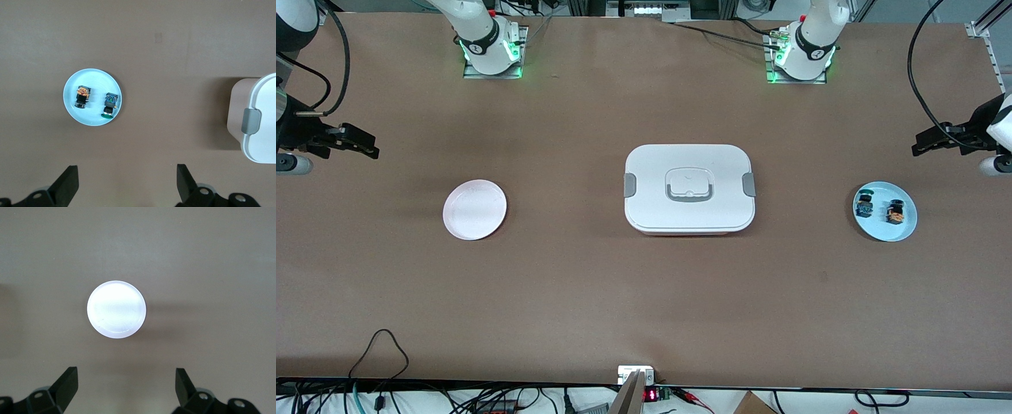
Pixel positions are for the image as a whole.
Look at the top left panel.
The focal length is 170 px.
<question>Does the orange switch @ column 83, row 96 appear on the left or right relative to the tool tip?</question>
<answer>Left</answer>
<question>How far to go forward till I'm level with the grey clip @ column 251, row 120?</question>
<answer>About 245 millimeters</answer>
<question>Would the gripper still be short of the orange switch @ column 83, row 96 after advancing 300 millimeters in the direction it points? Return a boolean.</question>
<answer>True</answer>
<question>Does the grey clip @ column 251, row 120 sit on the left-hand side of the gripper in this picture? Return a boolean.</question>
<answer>False</answer>
